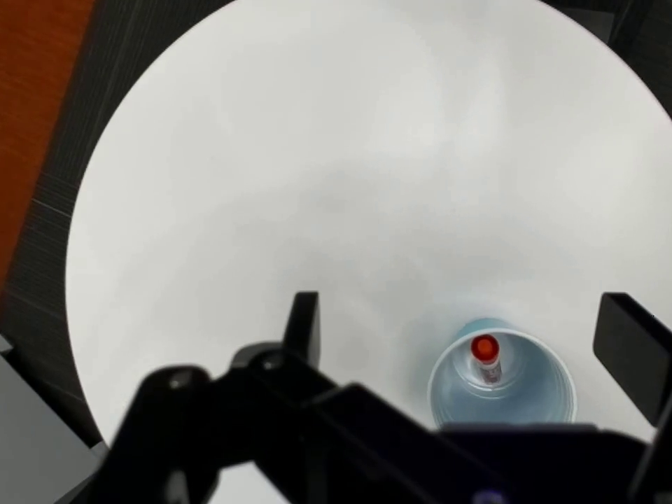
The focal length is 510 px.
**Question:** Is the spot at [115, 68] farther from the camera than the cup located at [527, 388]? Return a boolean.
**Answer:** True

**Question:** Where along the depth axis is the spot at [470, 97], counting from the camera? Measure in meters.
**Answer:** 0.435

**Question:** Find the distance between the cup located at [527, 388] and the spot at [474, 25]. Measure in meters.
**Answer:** 0.305

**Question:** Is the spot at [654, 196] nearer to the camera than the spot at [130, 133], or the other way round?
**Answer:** spot at [654, 196]

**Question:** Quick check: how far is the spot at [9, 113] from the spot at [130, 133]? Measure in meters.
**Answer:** 1.087

